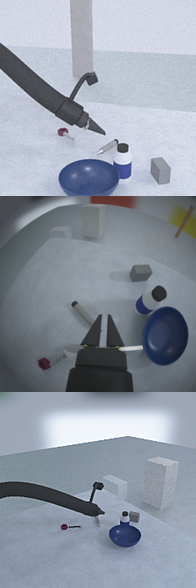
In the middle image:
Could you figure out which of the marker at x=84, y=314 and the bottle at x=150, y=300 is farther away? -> marker
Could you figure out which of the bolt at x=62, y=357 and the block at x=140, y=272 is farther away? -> block
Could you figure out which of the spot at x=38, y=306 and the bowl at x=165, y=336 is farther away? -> spot at x=38, y=306
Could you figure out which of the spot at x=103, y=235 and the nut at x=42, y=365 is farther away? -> spot at x=103, y=235
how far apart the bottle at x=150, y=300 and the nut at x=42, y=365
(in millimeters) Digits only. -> 321
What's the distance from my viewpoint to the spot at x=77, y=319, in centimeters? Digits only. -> 23.3
